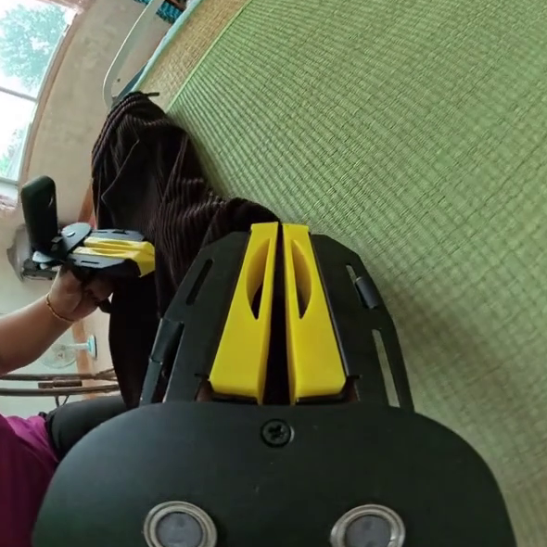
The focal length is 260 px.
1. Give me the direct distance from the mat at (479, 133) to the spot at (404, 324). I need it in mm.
Approx. 163 millimetres.
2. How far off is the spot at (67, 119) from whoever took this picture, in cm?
Approx. 245.7 centimetres.
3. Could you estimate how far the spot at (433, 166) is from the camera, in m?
Approx. 0.170 metres.
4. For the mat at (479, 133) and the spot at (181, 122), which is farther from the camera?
The spot at (181, 122).
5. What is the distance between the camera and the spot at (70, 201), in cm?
Approx. 348.4 centimetres.
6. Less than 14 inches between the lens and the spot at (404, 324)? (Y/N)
Y.
